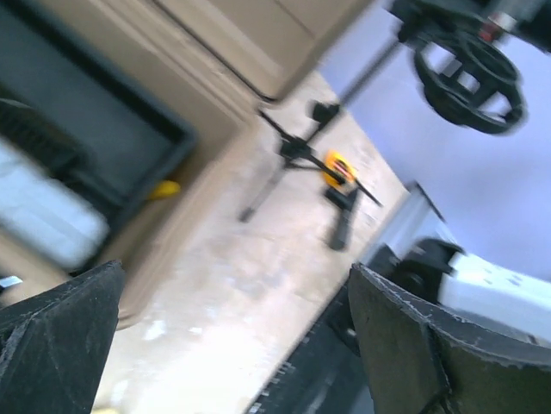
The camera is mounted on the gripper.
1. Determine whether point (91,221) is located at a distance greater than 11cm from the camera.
yes
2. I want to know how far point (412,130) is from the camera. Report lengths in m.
From the viewpoint of this photo, point (412,130) is 0.731m away.
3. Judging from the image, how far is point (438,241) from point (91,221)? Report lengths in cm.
The 3D distance between point (438,241) and point (91,221) comes to 43.6cm.
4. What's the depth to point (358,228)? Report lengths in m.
Relative to the camera, point (358,228) sits at a depth of 0.643m.
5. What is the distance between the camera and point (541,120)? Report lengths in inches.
In this image, the depth of point (541,120) is roughly 23.9in.
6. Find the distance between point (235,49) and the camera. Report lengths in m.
In camera coordinates, point (235,49) has a depth of 0.345m.
